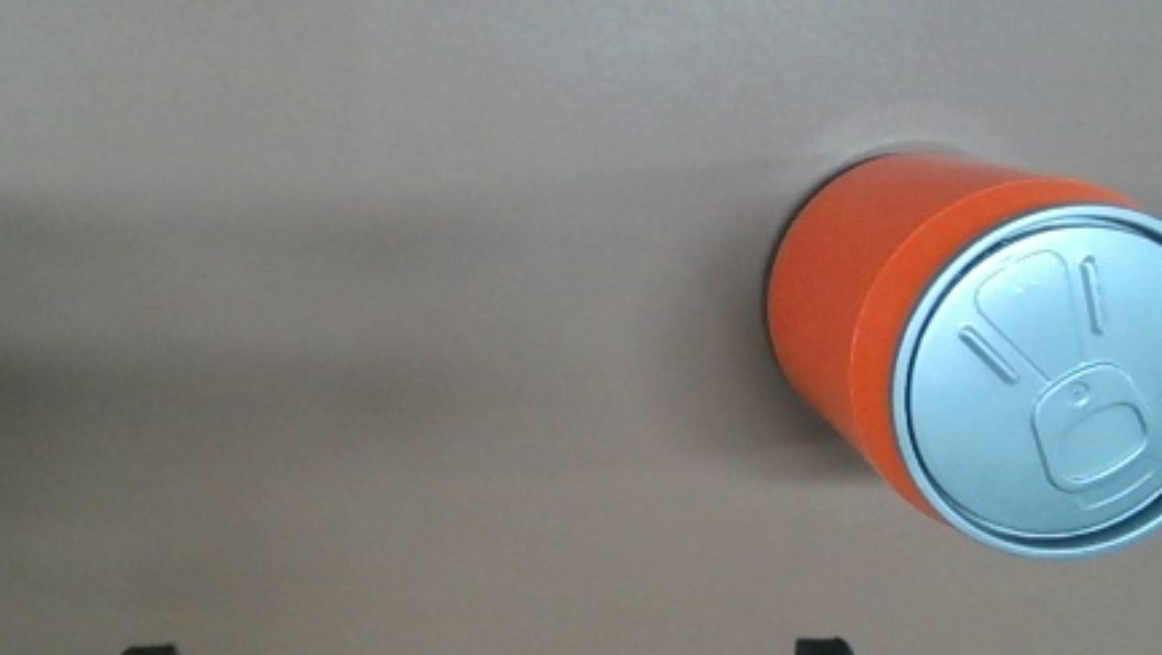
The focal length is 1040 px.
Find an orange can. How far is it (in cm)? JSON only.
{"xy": [1015, 339], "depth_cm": 45.3}
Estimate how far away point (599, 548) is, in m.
0.688
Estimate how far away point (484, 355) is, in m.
0.660
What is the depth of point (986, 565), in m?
0.698
